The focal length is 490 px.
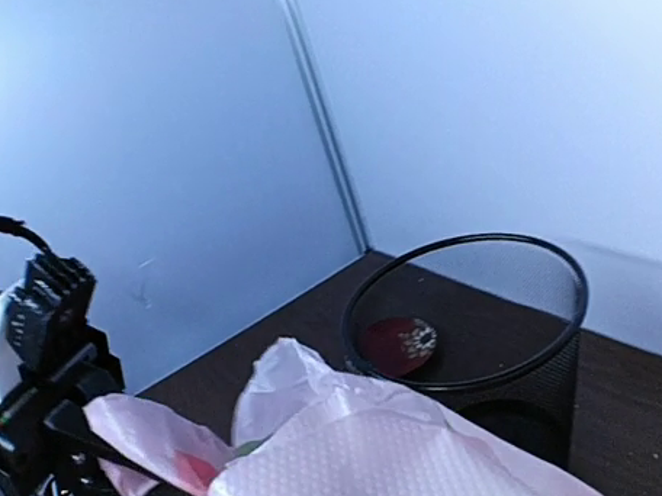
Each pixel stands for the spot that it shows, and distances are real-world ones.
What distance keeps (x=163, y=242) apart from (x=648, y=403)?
87.9 centimetres

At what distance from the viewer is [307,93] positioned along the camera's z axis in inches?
40.79

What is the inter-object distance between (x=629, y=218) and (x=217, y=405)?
716 mm

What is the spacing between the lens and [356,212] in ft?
3.789

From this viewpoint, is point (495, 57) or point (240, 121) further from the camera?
point (240, 121)

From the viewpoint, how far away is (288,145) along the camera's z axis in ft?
3.420

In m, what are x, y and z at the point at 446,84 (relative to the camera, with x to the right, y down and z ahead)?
(0.180, -0.255, 0.727)

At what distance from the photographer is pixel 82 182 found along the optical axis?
831 mm

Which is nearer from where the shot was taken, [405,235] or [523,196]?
[523,196]

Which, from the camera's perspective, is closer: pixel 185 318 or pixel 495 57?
pixel 495 57

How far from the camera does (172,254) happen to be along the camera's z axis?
0.957 meters

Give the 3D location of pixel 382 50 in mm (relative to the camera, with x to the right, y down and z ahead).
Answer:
(88, -345, 809)

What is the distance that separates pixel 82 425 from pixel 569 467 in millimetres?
530

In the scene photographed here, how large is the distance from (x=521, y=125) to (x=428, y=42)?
201 millimetres

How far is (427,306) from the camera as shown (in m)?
0.559

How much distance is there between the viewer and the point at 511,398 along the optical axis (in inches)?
13.99

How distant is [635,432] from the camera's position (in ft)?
1.653
